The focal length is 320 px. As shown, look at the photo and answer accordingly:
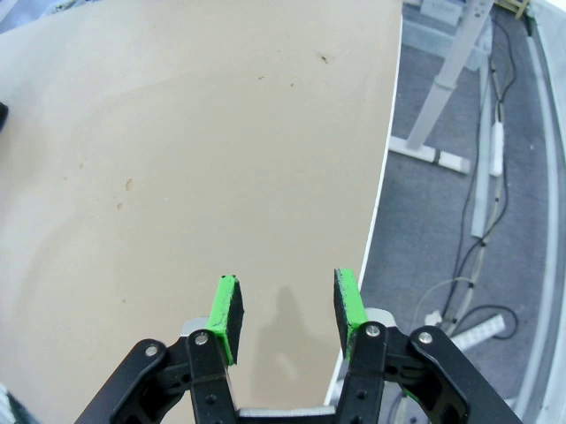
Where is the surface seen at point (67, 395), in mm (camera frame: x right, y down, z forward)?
(-217, 178, 234)

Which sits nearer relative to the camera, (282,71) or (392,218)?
(282,71)

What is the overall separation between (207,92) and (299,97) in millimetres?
93

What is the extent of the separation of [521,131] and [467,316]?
0.884m

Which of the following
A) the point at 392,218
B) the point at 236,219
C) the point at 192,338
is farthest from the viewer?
the point at 392,218

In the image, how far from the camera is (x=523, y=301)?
0.959 m

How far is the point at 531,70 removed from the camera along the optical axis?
48.61 inches

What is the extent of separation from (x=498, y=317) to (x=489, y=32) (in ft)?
4.371

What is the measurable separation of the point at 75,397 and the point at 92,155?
25.3cm

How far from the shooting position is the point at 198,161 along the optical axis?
0.278 meters

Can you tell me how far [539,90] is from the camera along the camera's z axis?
1195mm

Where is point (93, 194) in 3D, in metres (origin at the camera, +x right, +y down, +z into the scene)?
(-0.192, -0.024, 0.285)

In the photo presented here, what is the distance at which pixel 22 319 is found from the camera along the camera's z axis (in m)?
0.260

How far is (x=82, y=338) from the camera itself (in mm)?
247

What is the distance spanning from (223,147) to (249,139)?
25 mm

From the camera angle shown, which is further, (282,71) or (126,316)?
(282,71)

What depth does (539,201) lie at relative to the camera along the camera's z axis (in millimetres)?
1052

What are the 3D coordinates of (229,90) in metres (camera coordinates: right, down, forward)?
(-0.053, -0.126, 0.295)

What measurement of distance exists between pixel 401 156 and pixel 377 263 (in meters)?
0.430

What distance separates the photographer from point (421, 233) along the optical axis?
1091 millimetres

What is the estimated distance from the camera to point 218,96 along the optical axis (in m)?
0.295

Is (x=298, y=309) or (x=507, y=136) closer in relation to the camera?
(x=298, y=309)

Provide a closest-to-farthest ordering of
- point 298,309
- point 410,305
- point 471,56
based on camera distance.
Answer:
point 298,309 → point 410,305 → point 471,56
